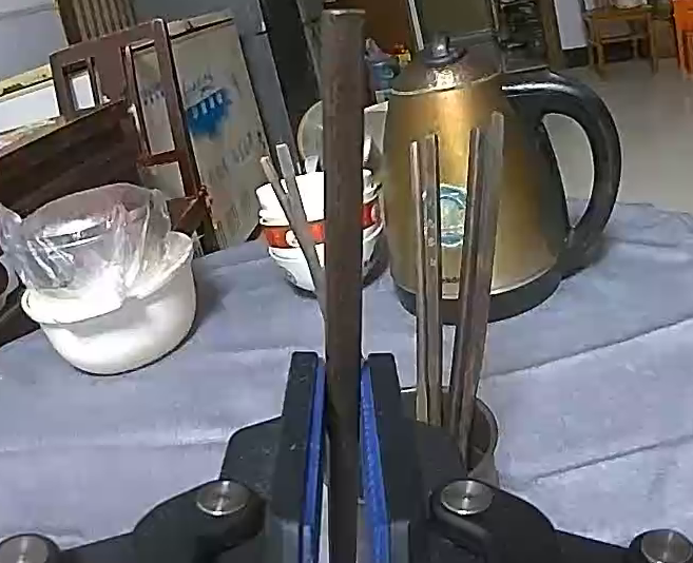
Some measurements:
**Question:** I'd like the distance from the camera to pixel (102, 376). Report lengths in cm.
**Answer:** 59 cm, roughly.

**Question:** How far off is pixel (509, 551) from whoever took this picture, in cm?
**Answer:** Its depth is about 7 cm.

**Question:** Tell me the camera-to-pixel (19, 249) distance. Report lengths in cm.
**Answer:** Somewhere near 55 cm.

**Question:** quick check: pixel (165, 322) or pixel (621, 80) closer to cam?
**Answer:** I'd say pixel (165, 322).

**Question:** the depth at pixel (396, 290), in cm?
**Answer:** I'd estimate 60 cm.

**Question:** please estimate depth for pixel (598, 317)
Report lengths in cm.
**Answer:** I'd estimate 50 cm.

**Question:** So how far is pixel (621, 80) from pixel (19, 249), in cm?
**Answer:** Around 389 cm.

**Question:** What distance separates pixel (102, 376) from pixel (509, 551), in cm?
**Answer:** About 58 cm apart.

